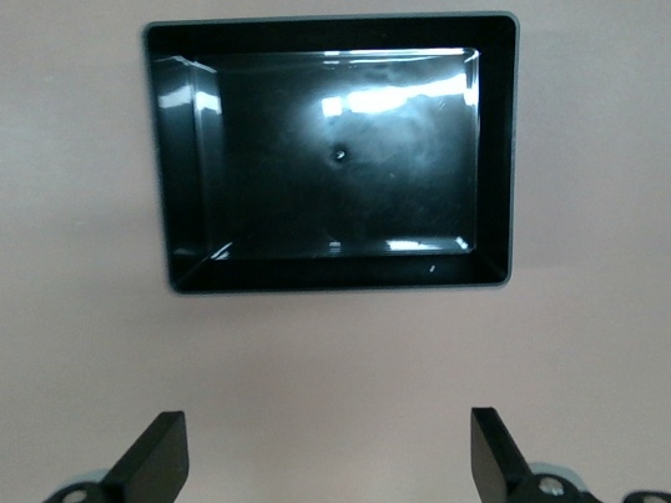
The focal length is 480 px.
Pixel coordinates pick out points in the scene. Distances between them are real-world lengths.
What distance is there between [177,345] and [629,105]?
57.4cm

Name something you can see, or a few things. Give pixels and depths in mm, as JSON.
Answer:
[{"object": "bench", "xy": [632, 352], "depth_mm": 554}, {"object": "box", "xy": [497, 152], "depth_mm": 468}]

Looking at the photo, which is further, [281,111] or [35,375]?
[35,375]

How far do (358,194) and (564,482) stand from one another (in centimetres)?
44.4

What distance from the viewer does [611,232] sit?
523mm

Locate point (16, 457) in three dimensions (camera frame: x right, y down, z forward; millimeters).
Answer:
(-403, 261, 635)

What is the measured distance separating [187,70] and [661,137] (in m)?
0.509

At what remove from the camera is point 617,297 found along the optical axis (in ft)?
1.769

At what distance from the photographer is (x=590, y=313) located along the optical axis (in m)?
0.546

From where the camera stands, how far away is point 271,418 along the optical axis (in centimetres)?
60.2

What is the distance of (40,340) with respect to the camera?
59.4 centimetres

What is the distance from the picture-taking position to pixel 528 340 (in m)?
0.558

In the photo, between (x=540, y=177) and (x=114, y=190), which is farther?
(x=114, y=190)

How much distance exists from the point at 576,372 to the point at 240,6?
1.831ft

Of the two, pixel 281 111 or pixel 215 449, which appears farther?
pixel 215 449

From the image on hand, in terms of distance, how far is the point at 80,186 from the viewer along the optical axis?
547 mm

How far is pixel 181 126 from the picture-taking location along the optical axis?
1.624ft

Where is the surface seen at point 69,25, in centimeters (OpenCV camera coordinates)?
(-27.6, -23.4, 50.6)
